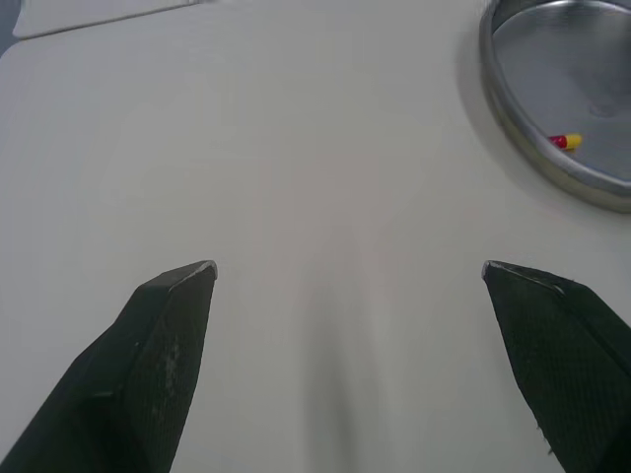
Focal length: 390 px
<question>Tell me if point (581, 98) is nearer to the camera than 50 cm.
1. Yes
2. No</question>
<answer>1</answer>
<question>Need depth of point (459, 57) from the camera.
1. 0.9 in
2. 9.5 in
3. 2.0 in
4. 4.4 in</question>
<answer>2</answer>
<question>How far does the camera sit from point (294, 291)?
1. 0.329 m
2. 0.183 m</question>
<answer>2</answer>
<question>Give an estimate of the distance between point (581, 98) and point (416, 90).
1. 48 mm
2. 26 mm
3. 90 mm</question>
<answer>3</answer>
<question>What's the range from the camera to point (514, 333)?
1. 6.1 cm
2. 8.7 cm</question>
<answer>2</answer>
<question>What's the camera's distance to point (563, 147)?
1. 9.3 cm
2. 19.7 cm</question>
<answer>2</answer>
